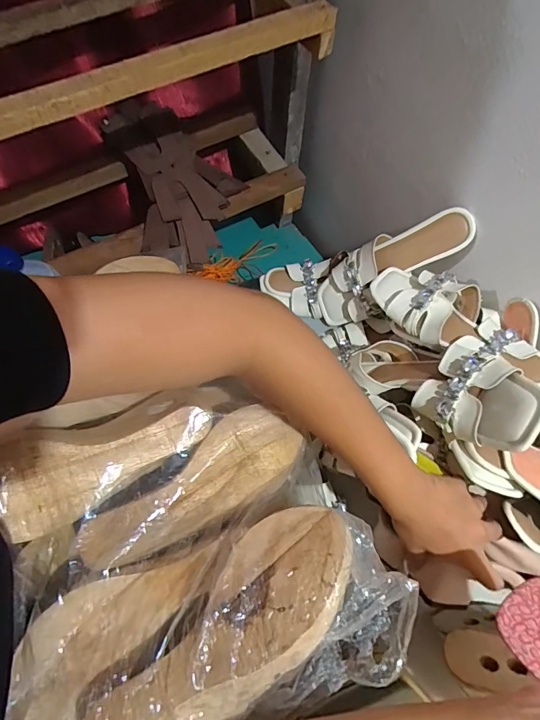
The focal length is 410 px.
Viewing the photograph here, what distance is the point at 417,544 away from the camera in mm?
386

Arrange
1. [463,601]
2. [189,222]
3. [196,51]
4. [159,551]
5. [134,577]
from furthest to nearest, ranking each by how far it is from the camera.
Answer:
[189,222], [196,51], [463,601], [159,551], [134,577]

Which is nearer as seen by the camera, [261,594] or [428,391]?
[261,594]

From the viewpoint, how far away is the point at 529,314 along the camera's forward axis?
1.655ft

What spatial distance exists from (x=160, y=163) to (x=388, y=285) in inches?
16.46

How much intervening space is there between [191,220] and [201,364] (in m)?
0.455

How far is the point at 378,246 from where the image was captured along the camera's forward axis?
596 mm

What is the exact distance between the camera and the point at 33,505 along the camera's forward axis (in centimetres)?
29.9

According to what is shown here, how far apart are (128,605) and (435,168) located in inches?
28.41

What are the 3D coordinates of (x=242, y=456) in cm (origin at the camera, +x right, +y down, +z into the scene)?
(-2.4, 8.4, 35.2)

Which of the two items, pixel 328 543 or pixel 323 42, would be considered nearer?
pixel 328 543

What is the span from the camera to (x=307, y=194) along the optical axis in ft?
2.834

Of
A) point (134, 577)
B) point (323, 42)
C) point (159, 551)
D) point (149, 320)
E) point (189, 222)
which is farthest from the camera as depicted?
point (189, 222)

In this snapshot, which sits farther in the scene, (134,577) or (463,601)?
(463,601)

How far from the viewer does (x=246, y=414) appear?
0.366 meters

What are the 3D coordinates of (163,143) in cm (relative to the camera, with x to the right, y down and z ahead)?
(-18.0, -36.7, 69.0)

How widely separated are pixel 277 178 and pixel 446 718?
73.4 centimetres

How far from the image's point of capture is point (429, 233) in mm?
566

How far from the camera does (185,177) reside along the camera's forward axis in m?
0.676

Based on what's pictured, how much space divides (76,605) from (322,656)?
0.587 feet

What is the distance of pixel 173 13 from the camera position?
638mm

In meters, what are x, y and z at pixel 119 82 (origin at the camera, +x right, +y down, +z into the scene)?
(-0.159, -0.293, 0.430)

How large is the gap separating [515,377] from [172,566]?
0.361m
